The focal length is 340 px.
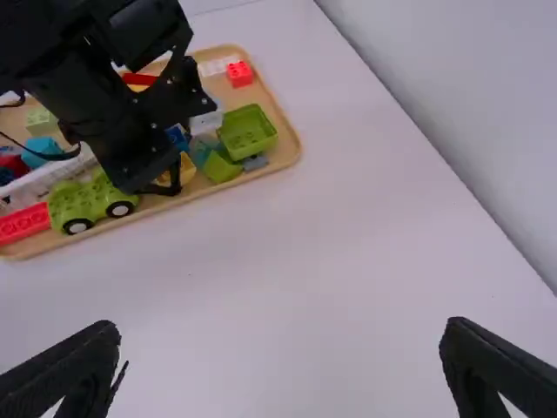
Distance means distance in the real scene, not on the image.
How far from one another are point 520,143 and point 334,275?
0.810ft

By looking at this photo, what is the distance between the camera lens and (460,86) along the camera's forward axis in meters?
0.41

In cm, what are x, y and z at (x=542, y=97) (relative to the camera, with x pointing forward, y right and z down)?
(32.9, 25.6, -11.2)

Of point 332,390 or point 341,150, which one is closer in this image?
point 332,390

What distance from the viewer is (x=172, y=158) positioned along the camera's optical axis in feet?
1.08

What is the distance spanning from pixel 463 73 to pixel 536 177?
0.15 meters

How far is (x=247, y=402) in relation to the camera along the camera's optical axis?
0.993 ft

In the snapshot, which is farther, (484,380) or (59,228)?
(59,228)

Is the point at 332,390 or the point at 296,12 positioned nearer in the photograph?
the point at 332,390

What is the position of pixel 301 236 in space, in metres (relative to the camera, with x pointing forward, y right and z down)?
(0.388, 0.025, 0.026)

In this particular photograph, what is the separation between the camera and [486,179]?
1.386ft

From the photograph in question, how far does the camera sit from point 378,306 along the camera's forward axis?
13.63 inches

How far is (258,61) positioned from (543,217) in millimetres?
448

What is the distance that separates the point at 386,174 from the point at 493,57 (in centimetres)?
16.6

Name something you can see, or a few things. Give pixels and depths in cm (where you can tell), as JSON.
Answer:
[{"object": "green car", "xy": [88, 203], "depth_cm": 38.0}, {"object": "yellow block", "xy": [184, 170]}]

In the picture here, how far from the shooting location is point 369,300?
35.0cm

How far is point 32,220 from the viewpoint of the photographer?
1.257ft

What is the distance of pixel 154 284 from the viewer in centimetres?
36.0
